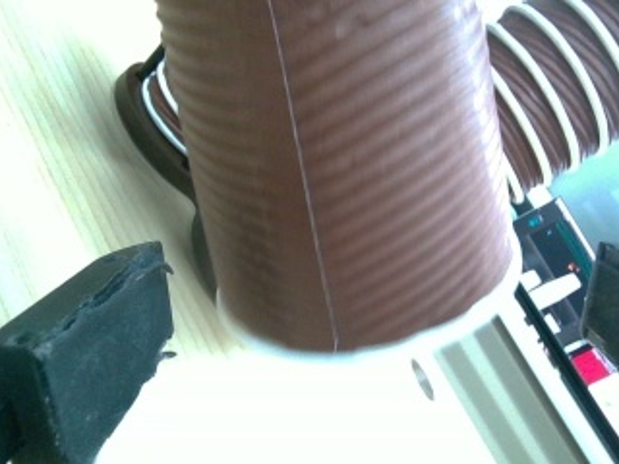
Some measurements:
- Range to the spot at pixel (x=430, y=308) in mm? Just the number.
= 76
- Taking 100 mm as the threshold, is the spot at pixel (x=68, y=300) beyond it from the camera?
= No.
- So how far away from us is the spot at pixel (x=58, y=223) in this picture in mm? Just the number.
= 167
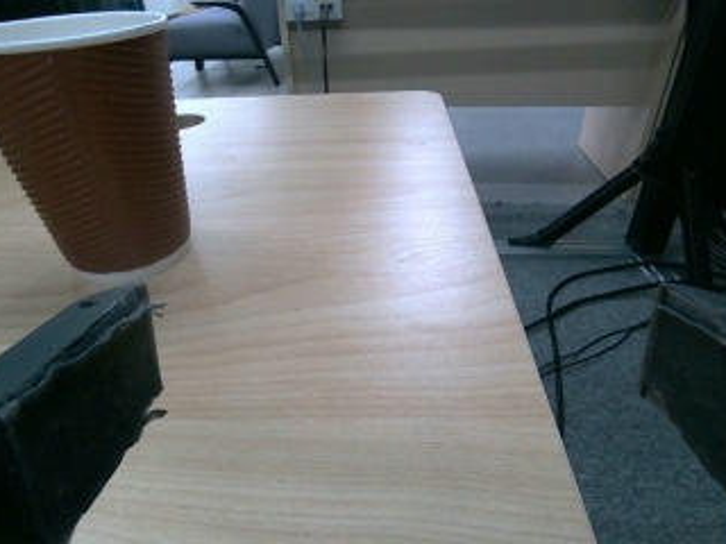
- Range to the spot at pixel (x=266, y=499) in mm? Just the number.
= 143
- Taking 700 mm as the threshold, is the spot at pixel (x=579, y=418) beyond it from the camera?
= Yes.
- So how far away from us is the spot at pixel (x=14, y=300) in this picture in mm? Just the number.
= 229
